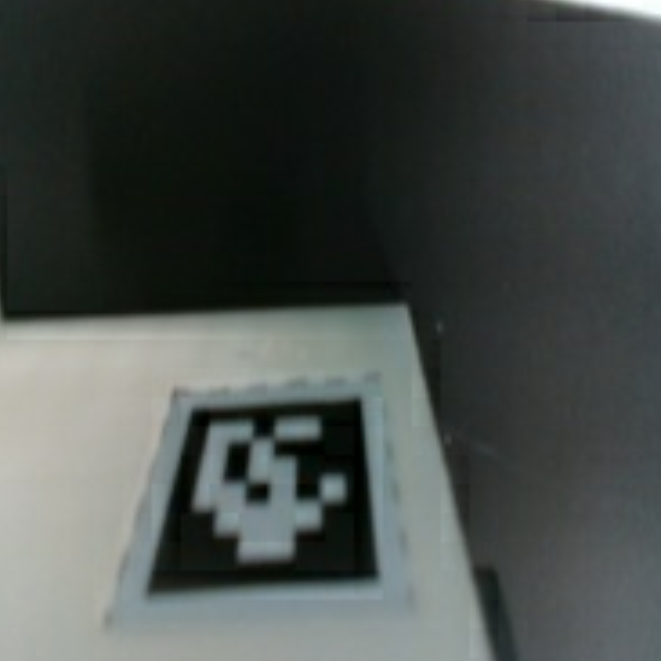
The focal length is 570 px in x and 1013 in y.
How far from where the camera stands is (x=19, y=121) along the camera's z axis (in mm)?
78

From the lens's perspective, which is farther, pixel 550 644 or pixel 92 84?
pixel 550 644

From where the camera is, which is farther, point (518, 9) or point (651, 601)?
point (651, 601)

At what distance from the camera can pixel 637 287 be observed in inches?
3.32

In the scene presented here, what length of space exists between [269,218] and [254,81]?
0.43 inches

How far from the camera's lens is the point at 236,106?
3.05 inches

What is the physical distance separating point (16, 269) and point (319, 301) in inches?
1.70

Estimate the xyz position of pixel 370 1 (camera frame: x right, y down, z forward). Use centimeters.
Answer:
(0.5, -2.4, 7.5)

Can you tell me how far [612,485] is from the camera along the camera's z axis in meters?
0.091

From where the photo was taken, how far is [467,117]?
7.8 centimetres

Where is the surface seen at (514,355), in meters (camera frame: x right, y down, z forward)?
(0.028, 0.002, 0.086)

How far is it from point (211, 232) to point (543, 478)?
56 millimetres

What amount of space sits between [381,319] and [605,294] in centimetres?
3.3

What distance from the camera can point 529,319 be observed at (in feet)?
0.278

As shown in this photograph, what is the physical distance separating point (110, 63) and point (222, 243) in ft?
0.065

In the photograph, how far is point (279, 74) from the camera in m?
0.077

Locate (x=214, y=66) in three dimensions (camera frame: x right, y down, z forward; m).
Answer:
(-0.016, -0.020, 0.076)

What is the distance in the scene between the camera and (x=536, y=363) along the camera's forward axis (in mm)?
86

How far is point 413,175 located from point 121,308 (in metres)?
0.044

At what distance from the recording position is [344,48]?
7.6 centimetres
